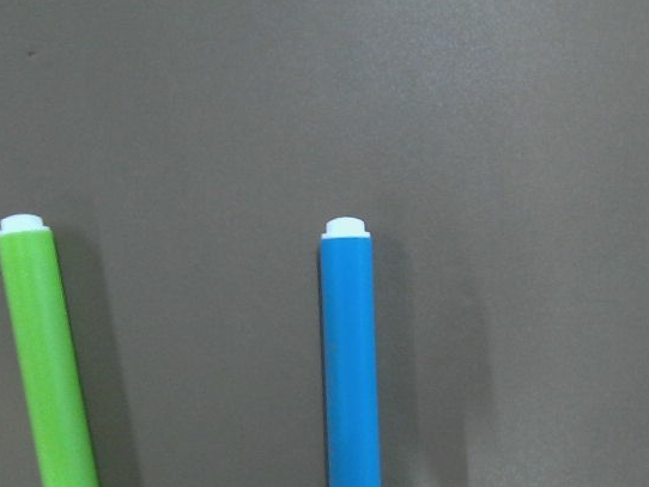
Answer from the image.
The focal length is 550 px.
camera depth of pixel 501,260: 6.7 inches
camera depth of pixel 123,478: 6.7 inches
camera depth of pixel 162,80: 6.9 inches
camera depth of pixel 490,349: 6.6 inches
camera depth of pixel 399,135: 6.8 inches
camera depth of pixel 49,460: 6.3 inches
